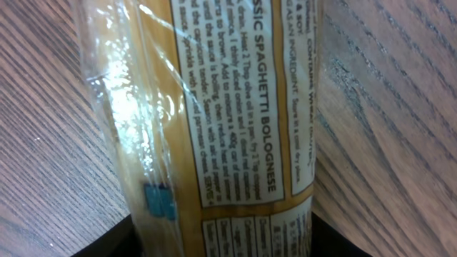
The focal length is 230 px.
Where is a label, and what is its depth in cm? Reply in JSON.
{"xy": [223, 28], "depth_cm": 5.1}
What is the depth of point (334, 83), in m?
0.085
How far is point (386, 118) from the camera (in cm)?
8.6
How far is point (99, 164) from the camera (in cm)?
10.5
